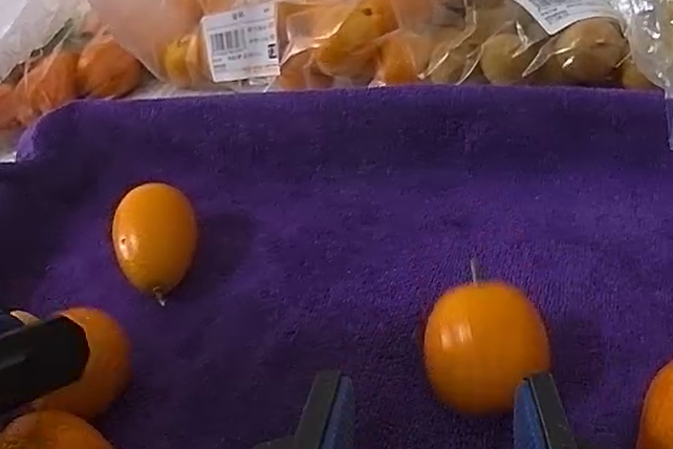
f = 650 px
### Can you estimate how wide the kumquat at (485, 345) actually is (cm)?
3.1 cm

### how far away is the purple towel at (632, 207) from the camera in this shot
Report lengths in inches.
8.5 in

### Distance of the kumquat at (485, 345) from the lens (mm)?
154 mm

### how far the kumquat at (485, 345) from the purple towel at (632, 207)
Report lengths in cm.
9.0 cm

